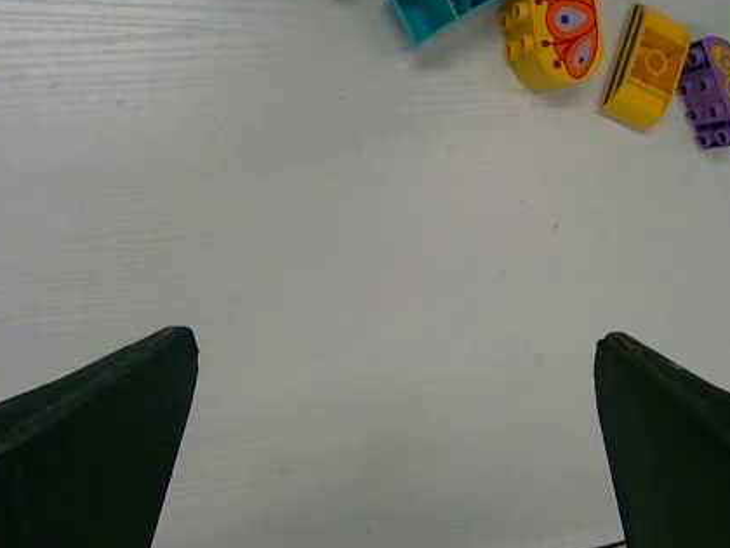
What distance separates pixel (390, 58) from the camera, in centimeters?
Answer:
34.2 cm
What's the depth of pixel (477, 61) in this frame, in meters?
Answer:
0.352 m
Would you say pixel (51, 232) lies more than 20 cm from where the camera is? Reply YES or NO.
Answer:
YES
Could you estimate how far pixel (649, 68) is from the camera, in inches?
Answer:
13.9 in
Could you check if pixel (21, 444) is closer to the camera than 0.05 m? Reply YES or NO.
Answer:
NO
